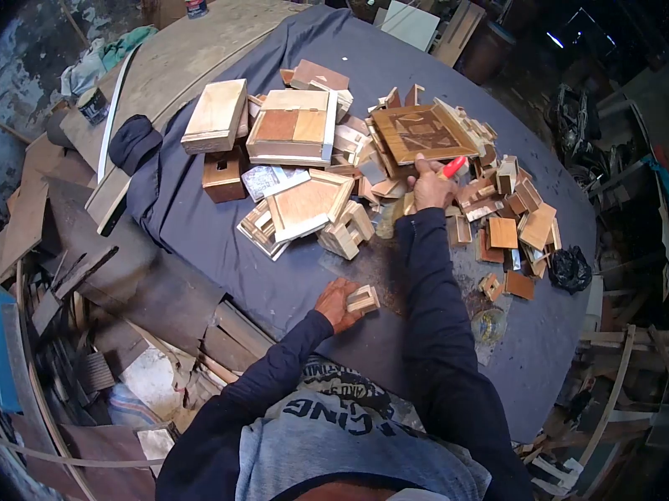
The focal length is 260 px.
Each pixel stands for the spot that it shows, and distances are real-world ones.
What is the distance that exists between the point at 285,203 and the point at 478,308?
57.3 centimetres

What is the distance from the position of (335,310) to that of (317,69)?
679 mm

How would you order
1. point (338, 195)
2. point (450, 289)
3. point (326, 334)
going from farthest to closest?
point (338, 195) > point (326, 334) > point (450, 289)

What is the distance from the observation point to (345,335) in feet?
1.839

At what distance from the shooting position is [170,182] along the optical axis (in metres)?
0.552

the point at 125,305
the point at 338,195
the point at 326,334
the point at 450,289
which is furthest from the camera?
the point at 125,305

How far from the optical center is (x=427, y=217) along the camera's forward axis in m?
0.355

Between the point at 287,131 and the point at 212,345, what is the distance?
100.7cm

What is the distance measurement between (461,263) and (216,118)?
0.691m

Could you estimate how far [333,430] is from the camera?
0.224 m

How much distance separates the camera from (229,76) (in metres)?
0.615

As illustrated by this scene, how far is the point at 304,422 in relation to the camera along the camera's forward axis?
0.236 metres

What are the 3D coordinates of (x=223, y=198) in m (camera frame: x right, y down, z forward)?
(-0.250, -0.118, 0.532)

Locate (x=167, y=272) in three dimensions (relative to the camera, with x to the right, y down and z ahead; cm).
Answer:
(-69.5, 9.2, 90.7)

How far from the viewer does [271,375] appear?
0.376 metres

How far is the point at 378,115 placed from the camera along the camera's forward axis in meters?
0.484

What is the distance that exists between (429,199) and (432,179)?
33mm

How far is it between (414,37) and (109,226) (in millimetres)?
2167

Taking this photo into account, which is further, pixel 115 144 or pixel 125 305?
pixel 125 305

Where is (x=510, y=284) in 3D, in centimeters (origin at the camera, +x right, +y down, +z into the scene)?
(52.1, 9.9, 62.3)

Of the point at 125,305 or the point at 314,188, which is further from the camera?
the point at 125,305

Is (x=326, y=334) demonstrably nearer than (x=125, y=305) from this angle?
Yes

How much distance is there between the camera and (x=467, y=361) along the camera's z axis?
28.0 cm
